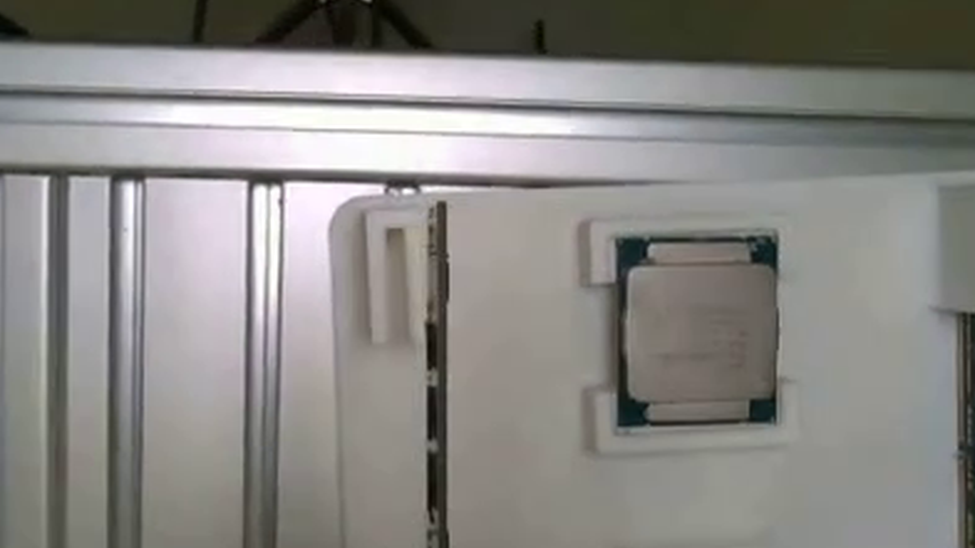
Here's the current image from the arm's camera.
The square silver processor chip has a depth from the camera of twenty-six centimetres.
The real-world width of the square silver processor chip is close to four centimetres.
